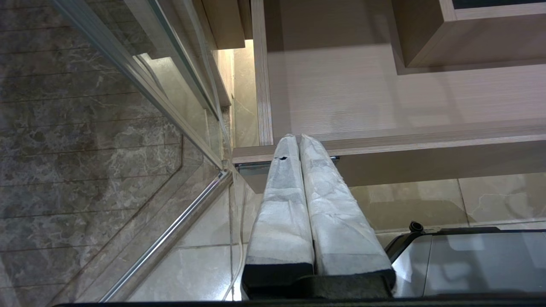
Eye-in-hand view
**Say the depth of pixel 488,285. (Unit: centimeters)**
42.2

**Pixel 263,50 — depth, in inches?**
14.3

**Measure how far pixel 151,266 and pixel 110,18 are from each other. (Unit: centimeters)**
56.4

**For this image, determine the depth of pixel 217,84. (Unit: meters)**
0.590

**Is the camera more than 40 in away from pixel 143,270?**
No.

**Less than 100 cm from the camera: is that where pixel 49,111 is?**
Yes.

